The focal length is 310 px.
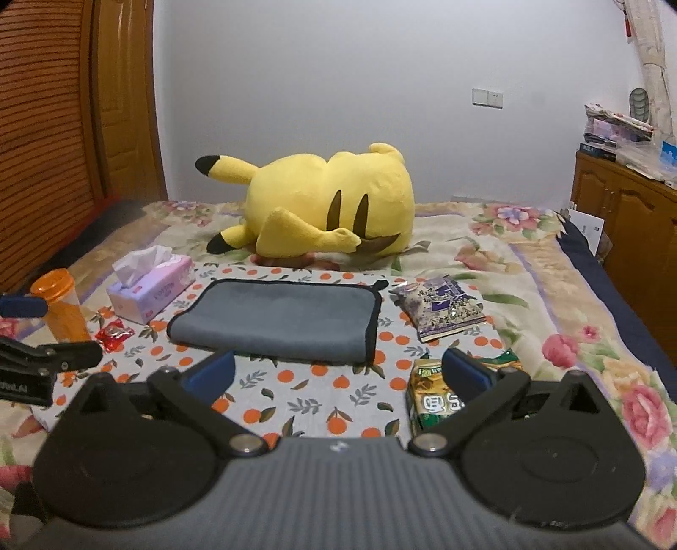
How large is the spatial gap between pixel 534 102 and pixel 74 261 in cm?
207.6

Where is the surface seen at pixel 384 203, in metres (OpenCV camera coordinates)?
(0.089, -0.146, 0.607)

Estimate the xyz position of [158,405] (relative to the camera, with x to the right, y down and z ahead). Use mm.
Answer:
(-54, 38, 76)

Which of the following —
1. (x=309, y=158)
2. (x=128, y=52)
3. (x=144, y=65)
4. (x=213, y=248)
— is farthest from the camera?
(x=144, y=65)

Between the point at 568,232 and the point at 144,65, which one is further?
the point at 144,65

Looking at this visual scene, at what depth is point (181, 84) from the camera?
1498 mm

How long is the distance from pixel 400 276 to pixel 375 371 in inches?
11.30

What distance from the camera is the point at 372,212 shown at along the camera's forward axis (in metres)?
0.61

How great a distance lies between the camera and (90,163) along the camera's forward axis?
73.4cm

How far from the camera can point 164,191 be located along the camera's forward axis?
5.920 ft

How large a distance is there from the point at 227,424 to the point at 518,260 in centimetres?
75.7

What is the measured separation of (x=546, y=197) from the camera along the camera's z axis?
1492mm

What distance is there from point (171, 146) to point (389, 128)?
1.39 metres

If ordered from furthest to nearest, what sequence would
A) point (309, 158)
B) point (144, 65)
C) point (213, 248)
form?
point (144, 65), point (213, 248), point (309, 158)

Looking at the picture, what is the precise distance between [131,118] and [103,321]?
1.61 m

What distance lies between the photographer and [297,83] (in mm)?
1445

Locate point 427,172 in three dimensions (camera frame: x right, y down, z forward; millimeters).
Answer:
(475, -565, 1580)

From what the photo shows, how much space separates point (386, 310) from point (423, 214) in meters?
0.50

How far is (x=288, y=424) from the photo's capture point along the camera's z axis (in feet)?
1.00

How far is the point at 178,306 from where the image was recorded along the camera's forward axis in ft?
1.65

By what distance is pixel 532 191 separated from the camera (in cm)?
149.7

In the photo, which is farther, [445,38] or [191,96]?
[191,96]

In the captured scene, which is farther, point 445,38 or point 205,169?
point 445,38
